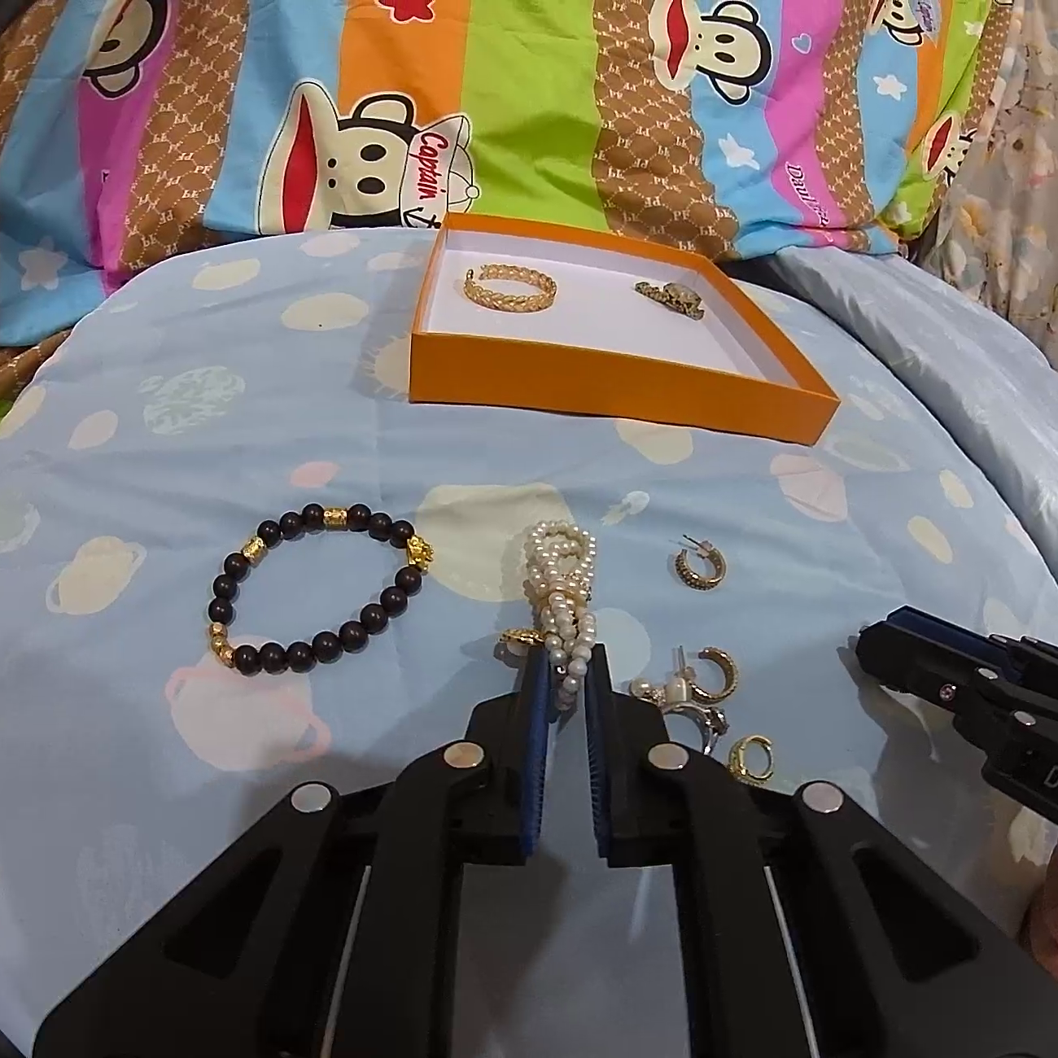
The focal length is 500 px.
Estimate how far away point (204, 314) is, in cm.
21.8
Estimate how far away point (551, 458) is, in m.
0.190
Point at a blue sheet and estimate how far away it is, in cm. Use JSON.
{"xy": [157, 457], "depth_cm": 14.9}
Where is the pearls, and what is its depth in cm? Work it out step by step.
Location: (560, 587)
Edges: (533, 616), (593, 615)
Size in the image = √((593 − 533)² + (616 − 615)²) = 60 px
Physical size ≈ 1.7 cm
Depth = focal length × physical size ÷ size in the image = 500 × 1.7 ÷ 60 = 14.2 cm
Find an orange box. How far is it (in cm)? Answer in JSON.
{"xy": [616, 391], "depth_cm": 20.5}
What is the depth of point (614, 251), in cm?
34.2
